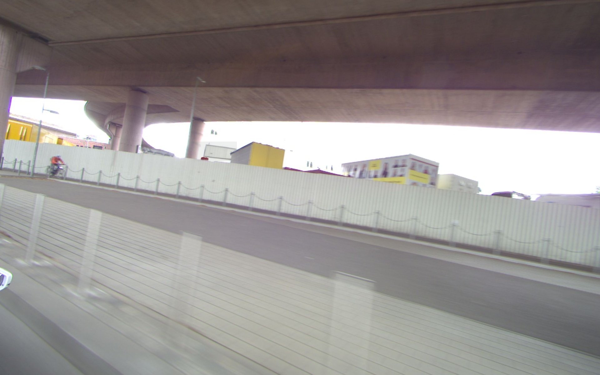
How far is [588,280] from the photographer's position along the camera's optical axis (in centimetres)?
952

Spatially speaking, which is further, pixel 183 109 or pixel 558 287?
pixel 183 109

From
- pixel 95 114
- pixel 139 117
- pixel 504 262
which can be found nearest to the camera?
pixel 504 262

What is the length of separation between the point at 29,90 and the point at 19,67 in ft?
96.2

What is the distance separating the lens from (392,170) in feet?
61.8

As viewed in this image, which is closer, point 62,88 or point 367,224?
point 367,224

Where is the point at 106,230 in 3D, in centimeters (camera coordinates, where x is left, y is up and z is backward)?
(458, -79, -723)

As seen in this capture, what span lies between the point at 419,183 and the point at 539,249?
639 cm

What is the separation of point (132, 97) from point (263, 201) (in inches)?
894

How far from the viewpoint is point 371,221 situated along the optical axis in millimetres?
16958

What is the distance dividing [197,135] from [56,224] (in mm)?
35285

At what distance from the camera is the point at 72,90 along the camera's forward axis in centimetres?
3922

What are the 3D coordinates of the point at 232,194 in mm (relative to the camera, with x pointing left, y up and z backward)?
(4348, 98, -19630)

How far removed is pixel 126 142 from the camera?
32172 millimetres

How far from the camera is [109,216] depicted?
9.35 metres

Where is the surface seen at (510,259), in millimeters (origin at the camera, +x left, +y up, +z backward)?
(-7553, -2215, -11128)

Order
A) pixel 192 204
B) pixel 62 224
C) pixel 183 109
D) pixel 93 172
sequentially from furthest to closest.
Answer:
pixel 183 109
pixel 93 172
pixel 192 204
pixel 62 224

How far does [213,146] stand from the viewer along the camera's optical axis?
74.2 metres

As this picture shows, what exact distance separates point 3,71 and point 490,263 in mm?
30625

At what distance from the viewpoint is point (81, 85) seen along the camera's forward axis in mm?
36347

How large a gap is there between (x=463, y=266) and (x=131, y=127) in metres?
33.6

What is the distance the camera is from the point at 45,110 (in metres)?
19.5

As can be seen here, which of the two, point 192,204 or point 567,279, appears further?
point 192,204
